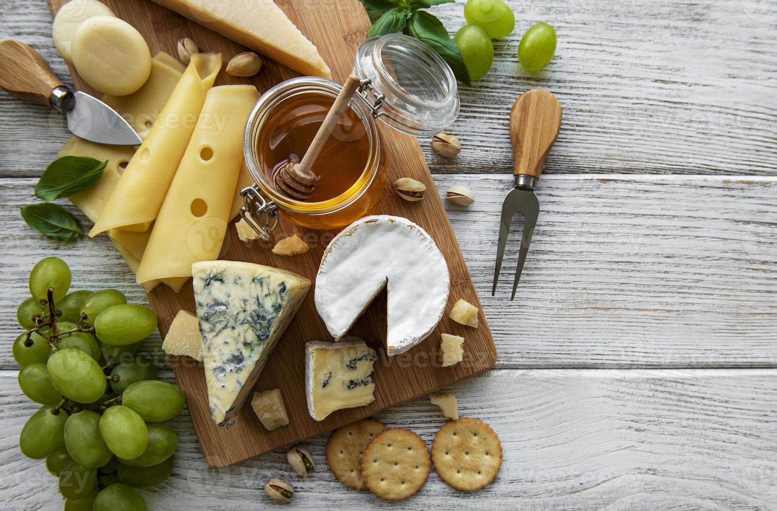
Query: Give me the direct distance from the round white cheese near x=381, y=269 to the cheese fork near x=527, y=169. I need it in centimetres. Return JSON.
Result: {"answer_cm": 12.6}
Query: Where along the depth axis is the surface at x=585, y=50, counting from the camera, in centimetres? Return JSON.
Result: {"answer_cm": 45.4}
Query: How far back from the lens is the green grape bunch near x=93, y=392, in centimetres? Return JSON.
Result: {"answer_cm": 36.5}
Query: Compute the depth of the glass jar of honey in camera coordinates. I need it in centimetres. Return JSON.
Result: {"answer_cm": 38.3}
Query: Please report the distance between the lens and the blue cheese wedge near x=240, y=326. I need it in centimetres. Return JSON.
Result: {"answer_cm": 38.2}
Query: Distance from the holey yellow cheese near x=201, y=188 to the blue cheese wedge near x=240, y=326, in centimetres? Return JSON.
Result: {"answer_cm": 9.3}
